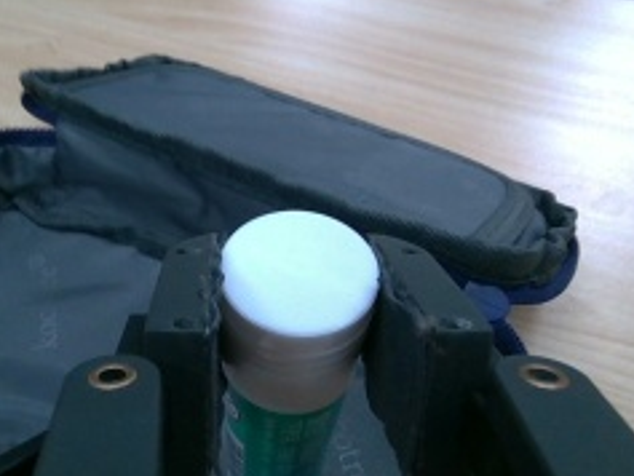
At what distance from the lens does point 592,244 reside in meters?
0.239

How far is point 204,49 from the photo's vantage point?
0.328 meters

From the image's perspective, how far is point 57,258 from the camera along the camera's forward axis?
0.213 metres

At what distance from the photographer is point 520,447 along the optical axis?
64 millimetres

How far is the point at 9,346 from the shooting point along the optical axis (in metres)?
0.182

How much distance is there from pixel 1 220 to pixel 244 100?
11.4 centimetres

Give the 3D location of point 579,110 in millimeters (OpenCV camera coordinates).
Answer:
(124, -61, 296)

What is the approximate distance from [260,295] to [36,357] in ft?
0.424

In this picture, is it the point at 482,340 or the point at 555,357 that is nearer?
the point at 482,340

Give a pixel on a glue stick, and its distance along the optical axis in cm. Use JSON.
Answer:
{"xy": [295, 340], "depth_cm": 8.4}

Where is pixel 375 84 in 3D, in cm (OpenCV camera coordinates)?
(2.9, -7.9, 30.8)

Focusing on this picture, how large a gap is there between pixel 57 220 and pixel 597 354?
0.667ft

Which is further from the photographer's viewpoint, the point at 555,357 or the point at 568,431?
the point at 555,357

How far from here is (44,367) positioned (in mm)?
179

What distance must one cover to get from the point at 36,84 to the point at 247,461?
0.591 feet

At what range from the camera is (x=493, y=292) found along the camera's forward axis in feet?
0.559

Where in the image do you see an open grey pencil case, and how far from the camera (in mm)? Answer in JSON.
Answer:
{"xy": [12, 290], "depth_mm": 199}

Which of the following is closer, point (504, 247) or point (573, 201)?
point (504, 247)

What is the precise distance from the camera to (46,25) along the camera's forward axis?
343mm
